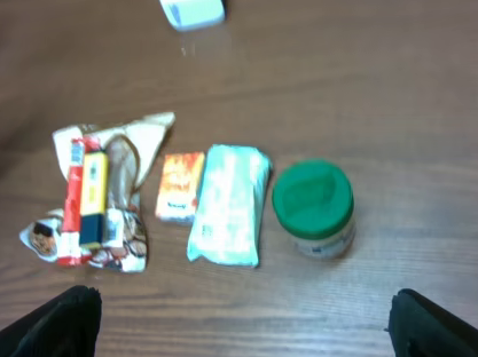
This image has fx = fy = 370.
[request] For the green can, is its width over 27 millimeters? Answer yes or no.
[reply] Yes.
[request] I need the length of the green can. Answer in millimetres.
[reply] Probably 87 millimeters.
